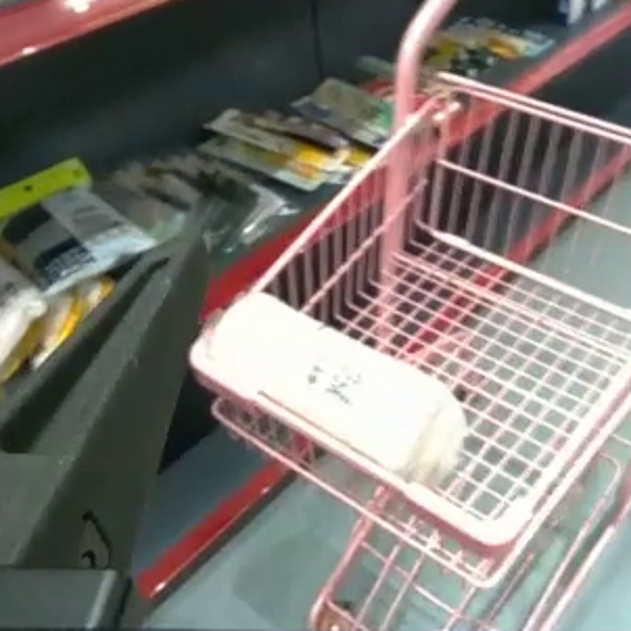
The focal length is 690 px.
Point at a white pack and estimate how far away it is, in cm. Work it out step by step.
Position in the image: (333, 387)
Endpoints: (216, 322), (456, 449)
Size in the image = √((456 − 216)² + (449 − 322)²) = 272 px
Real size ≈ 22.6 cm
Depth = focal length × real size ÷ size in the image = 690 × 22.6 ÷ 272 = 57.3 cm
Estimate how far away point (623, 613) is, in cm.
109.7
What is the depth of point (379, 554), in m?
1.141
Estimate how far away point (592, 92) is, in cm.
177.4
